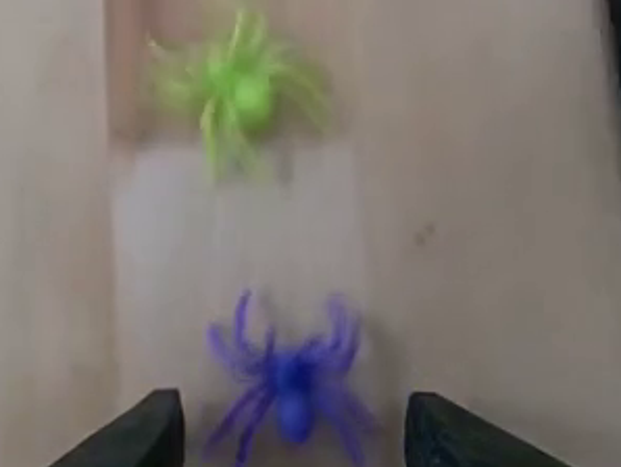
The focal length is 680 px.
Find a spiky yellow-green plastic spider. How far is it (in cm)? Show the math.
Pixel: (228, 82)
Edges: (183, 116), (294, 50)
Size in the image = √((294 − 183)² + (116 − 50)²) = 129 px
Real size ≈ 2.4 cm
Depth = focal length × real size / size in the image = 680 × 2.4 / 129 = 12.7 cm
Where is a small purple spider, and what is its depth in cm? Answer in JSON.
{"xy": [292, 378], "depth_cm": 11.6}
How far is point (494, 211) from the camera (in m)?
0.123
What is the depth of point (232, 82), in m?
0.123
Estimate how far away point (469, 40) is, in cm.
12.8
